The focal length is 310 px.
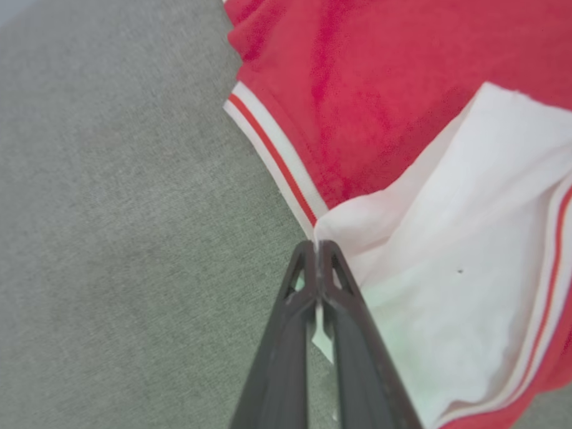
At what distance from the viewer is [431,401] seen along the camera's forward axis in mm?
128

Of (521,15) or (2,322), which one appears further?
(2,322)

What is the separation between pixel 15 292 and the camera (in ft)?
0.617

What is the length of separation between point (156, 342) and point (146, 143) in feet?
0.351

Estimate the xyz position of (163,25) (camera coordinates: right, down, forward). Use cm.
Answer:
(-7.1, -10.9, 17.5)

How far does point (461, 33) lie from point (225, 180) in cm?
13.9

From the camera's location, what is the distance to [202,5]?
169 millimetres

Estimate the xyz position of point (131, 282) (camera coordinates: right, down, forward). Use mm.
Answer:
(-83, 36, 173)

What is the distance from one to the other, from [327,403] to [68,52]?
0.808ft

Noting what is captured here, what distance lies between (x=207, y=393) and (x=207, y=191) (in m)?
0.104

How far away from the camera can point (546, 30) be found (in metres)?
0.127

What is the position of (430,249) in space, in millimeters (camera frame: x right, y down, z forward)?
(63, 16, 129)

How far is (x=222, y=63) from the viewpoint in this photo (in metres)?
0.165

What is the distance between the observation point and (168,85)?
172 mm

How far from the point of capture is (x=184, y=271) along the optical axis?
0.549ft

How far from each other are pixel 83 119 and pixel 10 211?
0.072 metres

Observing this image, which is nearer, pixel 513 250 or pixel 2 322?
pixel 513 250

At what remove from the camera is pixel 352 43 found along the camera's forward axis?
14.4cm

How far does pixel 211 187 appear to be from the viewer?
0.166 meters

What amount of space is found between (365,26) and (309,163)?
0.249 ft
